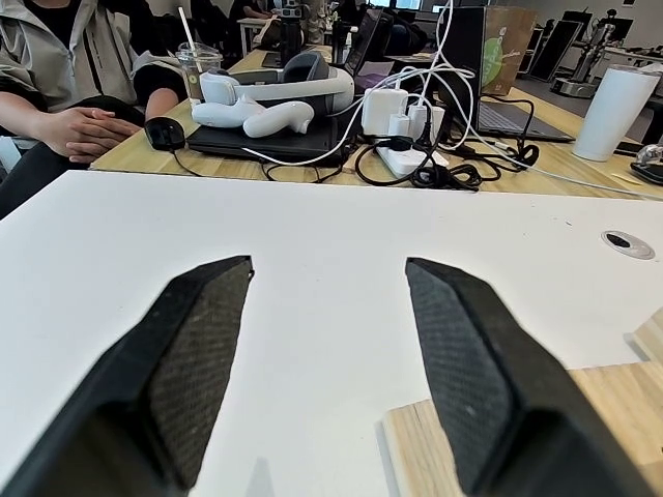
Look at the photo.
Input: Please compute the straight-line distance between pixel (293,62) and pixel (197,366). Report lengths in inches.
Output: 29.7 inches
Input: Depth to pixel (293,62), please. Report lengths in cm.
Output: 67.4 centimetres
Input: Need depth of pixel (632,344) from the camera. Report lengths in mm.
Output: 270 millimetres
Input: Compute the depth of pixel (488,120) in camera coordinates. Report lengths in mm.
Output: 790 millimetres
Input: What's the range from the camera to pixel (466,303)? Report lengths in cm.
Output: 6.6 centimetres
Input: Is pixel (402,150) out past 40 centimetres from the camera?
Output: Yes
